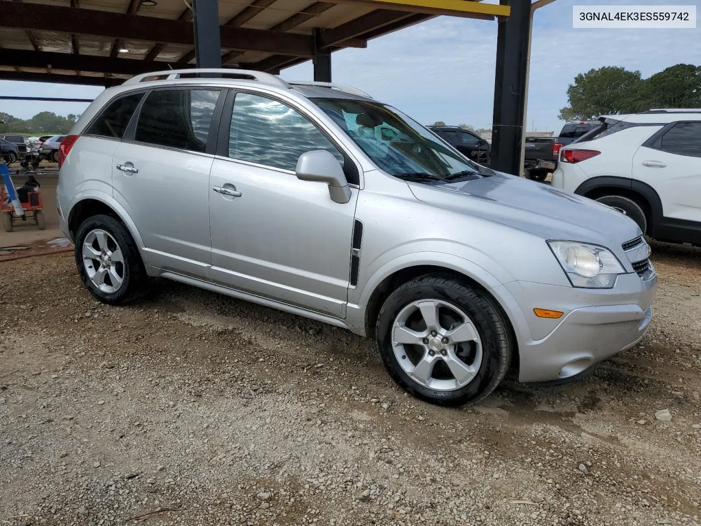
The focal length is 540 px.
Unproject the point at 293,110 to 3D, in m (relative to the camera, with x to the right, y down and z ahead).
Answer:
(-0.36, -0.98, 3.47)

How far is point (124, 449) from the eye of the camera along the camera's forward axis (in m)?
2.60

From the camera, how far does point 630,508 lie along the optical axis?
88.4 inches

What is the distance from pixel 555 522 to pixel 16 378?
307 centimetres

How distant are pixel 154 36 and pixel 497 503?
38.8 feet

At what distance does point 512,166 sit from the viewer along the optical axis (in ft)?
27.0

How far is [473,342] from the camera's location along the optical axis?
2.89m

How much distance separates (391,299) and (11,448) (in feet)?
6.62

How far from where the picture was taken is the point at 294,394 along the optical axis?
315 centimetres

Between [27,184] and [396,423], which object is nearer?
[396,423]

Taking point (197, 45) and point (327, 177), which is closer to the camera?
point (327, 177)

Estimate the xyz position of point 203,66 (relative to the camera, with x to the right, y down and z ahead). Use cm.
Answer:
(-163, -218, 598)

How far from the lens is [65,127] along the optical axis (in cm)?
3444

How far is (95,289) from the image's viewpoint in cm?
441

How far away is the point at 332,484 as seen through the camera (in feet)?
7.83

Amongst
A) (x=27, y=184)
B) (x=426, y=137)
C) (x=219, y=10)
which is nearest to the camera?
(x=426, y=137)

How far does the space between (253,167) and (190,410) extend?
5.07ft

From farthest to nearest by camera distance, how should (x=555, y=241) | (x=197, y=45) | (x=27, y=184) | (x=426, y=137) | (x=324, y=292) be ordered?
1. (x=27, y=184)
2. (x=197, y=45)
3. (x=426, y=137)
4. (x=324, y=292)
5. (x=555, y=241)

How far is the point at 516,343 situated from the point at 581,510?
844 mm

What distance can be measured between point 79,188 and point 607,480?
13.6 feet

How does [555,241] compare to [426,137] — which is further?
[426,137]

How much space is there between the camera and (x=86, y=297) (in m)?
4.69

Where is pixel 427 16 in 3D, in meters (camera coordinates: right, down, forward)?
(1.42, -4.50, 9.88)
